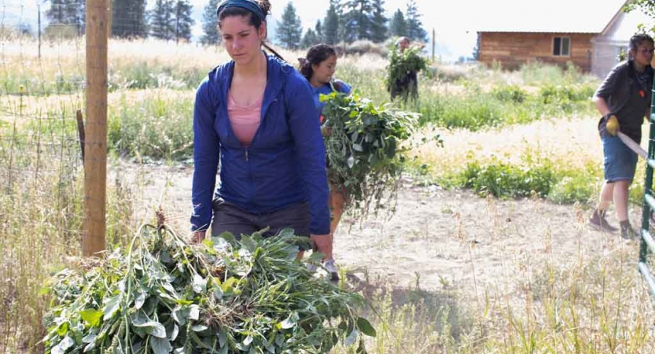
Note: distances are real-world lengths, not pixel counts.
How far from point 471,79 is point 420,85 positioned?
9.88 metres

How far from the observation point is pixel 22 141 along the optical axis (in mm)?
5898

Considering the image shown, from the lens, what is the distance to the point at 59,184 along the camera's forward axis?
5312 millimetres

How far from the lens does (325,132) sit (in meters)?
5.74

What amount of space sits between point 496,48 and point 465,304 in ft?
128

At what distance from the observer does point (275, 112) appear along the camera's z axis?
352cm

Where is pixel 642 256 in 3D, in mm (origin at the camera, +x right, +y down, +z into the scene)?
(1975, 500, 5000)

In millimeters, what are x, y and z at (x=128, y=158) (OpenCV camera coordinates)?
(-2761, -256, 11078)

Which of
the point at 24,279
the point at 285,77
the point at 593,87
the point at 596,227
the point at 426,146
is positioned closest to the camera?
the point at 285,77

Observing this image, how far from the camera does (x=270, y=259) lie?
2744mm

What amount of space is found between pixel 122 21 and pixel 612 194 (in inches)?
926

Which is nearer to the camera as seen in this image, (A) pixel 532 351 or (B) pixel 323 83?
(A) pixel 532 351

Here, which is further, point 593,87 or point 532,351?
point 593,87

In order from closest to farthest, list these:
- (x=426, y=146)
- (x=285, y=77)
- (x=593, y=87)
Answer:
(x=285, y=77) → (x=426, y=146) → (x=593, y=87)

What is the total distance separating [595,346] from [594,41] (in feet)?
133

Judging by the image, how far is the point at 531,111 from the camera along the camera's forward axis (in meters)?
17.0

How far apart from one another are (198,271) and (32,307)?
78.1 inches

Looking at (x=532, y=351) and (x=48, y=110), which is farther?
(x=48, y=110)

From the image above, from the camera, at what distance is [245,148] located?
360cm

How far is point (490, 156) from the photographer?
10133 mm

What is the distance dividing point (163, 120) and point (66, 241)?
647 cm

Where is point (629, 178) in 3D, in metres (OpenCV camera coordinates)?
(2.73, 0.01, 7.22)

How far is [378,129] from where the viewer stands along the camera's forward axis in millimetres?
5660
